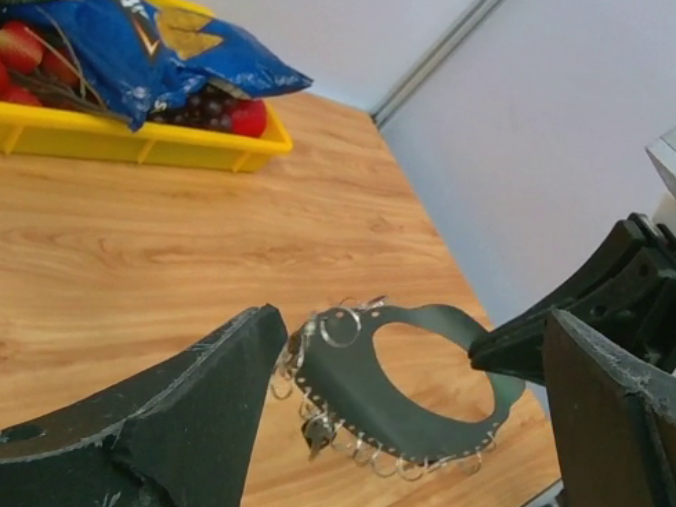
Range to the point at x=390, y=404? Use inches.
13.7 inches
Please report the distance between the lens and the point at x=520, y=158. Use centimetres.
98.3 centimetres
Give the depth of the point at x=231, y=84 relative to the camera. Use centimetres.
64.4 centimetres
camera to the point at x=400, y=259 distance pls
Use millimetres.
872 millimetres
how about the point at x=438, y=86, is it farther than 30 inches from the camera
Yep
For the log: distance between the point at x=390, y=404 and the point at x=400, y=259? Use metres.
0.533 metres
